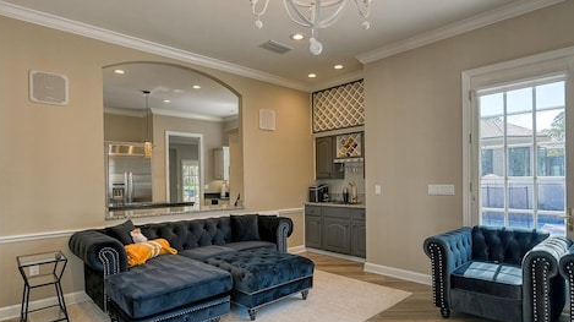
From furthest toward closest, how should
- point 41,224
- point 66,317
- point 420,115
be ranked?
point 420,115 > point 41,224 > point 66,317

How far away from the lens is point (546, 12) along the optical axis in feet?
10.9

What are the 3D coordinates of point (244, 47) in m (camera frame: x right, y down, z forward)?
(-0.55, -1.47, 4.54)

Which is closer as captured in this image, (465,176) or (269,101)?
(465,176)

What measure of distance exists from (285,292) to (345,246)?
2.30m

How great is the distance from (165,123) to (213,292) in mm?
6306

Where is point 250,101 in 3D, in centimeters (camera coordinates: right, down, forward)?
(-58, -94, 551)

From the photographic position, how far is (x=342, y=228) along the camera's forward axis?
18.2 ft

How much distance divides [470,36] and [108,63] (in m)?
4.20

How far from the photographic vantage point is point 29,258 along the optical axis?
3199mm

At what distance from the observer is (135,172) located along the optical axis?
7.72m

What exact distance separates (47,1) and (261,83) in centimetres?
295

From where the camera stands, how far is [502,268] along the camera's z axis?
9.86 feet

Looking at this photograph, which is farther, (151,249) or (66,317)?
(151,249)

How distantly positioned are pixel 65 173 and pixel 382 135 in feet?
12.6

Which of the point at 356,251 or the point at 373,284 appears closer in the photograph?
the point at 373,284

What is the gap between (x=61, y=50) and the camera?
3817 mm

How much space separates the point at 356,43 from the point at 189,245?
3316 millimetres

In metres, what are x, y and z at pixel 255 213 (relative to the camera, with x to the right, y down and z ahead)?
(-0.49, 0.82, 5.26)

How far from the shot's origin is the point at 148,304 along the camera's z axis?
100 inches

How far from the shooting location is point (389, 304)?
3.41 metres

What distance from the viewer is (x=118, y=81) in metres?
6.12

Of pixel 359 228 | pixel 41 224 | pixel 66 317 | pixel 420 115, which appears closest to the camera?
pixel 66 317
